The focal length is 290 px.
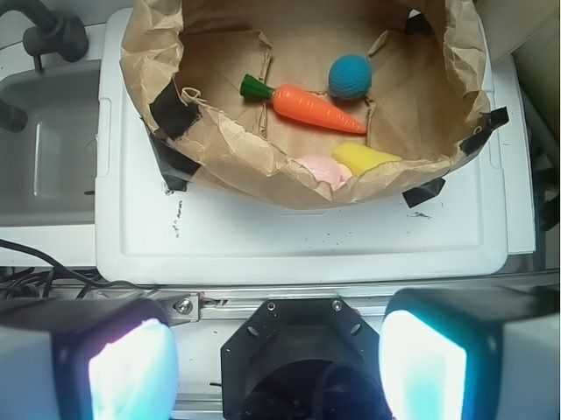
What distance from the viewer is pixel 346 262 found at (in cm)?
27.8

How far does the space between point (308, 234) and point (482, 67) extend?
19.0 cm

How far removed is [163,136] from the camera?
0.618 ft

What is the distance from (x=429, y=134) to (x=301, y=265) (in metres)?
0.178

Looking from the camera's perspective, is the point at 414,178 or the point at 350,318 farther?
the point at 350,318

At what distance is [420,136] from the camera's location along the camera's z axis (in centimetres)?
27.7

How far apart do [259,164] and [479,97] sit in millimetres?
158

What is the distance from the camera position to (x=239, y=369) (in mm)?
263

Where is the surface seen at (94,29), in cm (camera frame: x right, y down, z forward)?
(-19.9, -21.4, 31.1)

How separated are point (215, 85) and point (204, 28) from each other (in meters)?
0.062

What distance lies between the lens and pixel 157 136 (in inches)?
7.57

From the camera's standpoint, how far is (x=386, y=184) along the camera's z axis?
16.8 centimetres

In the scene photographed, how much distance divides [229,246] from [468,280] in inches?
9.39

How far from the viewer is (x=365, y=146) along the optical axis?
256 millimetres

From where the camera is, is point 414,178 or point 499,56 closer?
point 414,178

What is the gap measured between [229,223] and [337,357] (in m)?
0.152

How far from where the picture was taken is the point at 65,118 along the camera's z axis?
1.036ft

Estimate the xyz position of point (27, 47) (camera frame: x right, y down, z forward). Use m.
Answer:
(-0.265, -0.185, 0.286)

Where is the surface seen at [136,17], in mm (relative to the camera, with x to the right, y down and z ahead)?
(-88, -133, 185)

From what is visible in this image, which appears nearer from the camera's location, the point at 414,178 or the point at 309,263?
the point at 414,178

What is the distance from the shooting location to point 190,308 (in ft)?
0.914
